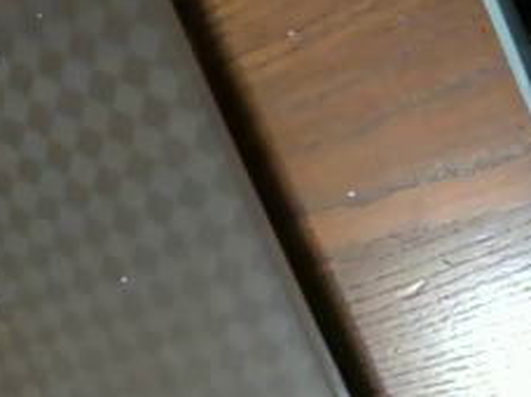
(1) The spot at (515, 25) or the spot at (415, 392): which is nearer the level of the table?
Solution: the spot at (415, 392)
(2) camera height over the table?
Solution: 10.1 inches
